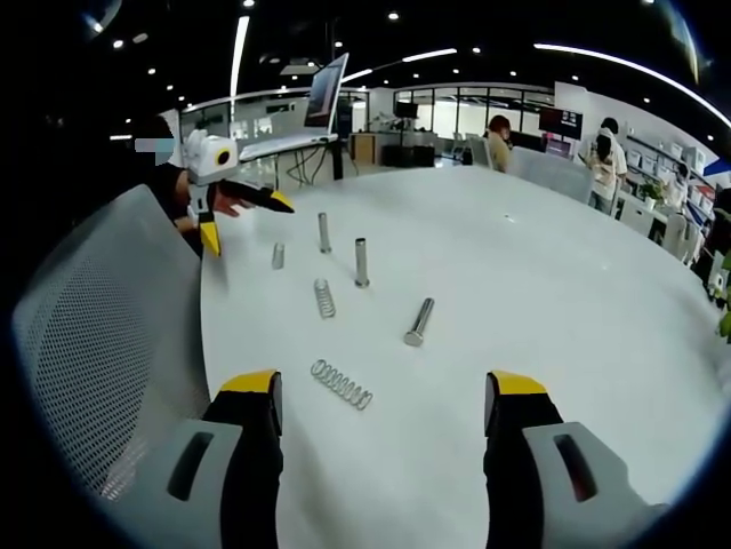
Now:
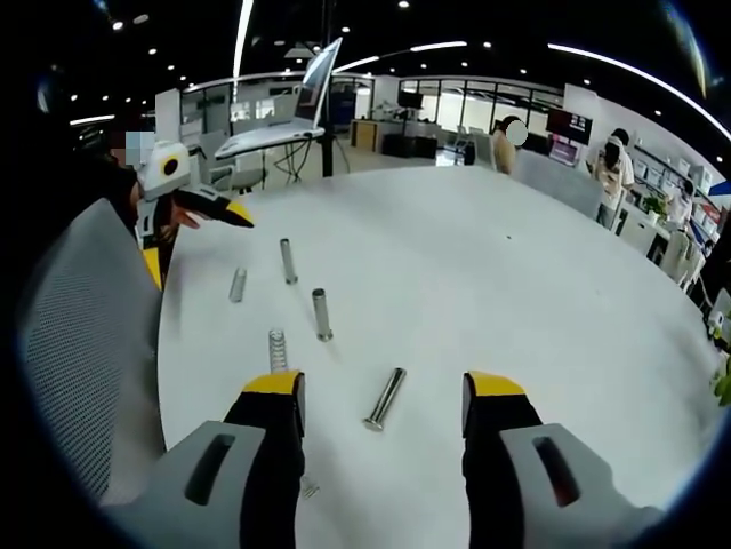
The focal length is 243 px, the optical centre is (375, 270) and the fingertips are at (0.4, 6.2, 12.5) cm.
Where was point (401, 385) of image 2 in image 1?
[432, 309]
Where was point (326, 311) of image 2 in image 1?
[365, 260]
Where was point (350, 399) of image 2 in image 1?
[390, 323]
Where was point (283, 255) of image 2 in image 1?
[320, 227]
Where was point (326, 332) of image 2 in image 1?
[363, 280]
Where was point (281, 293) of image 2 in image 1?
[318, 259]
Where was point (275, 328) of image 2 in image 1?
[320, 279]
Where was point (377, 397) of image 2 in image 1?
[413, 320]
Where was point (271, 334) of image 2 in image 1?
[316, 284]
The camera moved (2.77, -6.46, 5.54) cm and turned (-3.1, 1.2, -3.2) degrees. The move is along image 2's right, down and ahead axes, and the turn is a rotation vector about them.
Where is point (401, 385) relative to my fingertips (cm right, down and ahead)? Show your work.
Same point in image 1: (432, 309)
Lens distortion: too large to triangulate
Estimated depth ~ 18.9 cm
Right of the camera ~ 2.3 cm
Down from the camera ~ 9.7 cm
From the fingertips = (right, down, depth) - fingertips = (2.3, 9.7, 18.9) - (0.4, 6.2, 12.5) = (1.9, 3.5, 6.4) cm
Would closing now pinch that exact spot? no
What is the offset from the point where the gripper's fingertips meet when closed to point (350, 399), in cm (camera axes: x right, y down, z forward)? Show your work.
Same point in image 1: (390, 323)
Lens distortion: too large to triangulate
Estimated depth ~ 17.6 cm
Right of the camera ~ -2.0 cm
Down from the camera ~ 10.4 cm
From the fingertips = (right, down, depth) - fingertips = (-2.0, 10.4, 17.6) - (0.4, 6.2, 12.5) = (-2.4, 4.2, 5.1) cm
Would closing now pinch that exact spot? no
